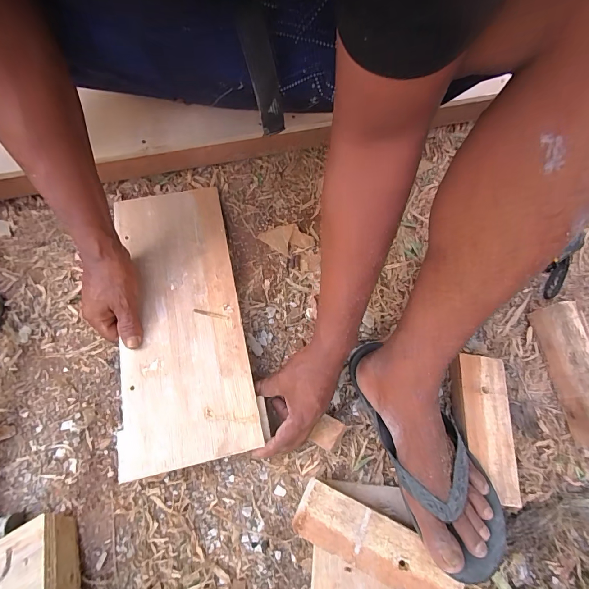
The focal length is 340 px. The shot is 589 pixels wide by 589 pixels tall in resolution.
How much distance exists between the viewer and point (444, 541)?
13.51 inches

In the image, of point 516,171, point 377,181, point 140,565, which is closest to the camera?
point 516,171

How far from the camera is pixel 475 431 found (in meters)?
0.424

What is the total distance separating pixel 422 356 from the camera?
349mm

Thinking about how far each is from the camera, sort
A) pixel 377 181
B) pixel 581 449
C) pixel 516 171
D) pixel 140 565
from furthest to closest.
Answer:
pixel 581 449
pixel 140 565
pixel 377 181
pixel 516 171

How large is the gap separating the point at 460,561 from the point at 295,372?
9.57 inches

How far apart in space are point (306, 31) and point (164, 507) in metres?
0.536

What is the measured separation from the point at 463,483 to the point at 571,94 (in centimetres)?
36.4

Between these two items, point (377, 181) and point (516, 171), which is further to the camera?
point (377, 181)

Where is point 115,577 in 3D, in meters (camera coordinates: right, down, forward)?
(-0.212, 0.336, 0.405)

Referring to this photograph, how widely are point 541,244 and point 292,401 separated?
0.283 meters

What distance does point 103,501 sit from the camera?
432 millimetres

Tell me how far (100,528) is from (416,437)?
15.65 inches

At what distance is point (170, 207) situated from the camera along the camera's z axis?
20.61 inches

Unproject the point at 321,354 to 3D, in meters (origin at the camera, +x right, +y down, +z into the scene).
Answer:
(0.029, 0.067, 0.381)

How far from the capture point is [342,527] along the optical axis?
14.79 inches

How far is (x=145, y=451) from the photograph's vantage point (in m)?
0.391

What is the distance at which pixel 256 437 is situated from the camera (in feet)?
1.323

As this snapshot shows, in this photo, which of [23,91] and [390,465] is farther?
[390,465]

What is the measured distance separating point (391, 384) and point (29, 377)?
48.5 centimetres

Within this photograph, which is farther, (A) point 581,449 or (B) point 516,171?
(A) point 581,449

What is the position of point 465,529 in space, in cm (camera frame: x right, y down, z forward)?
(17.6, 24.2, 35.4)

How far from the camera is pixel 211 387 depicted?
42.1 cm
